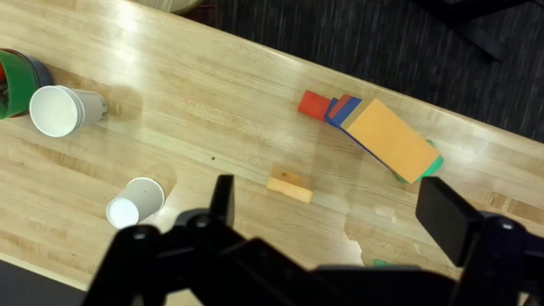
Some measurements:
From where the picture was taken, the surface at (322, 112) is about 568 millimetres away.
From where the picture was taken, the surface at (19, 204) is about 712 millimetres away.
From where the picture was taken, the surface at (474, 105) is about 1490 millimetres away.
From where the picture was taken, the surface at (130, 184) is about 637 millimetres away.
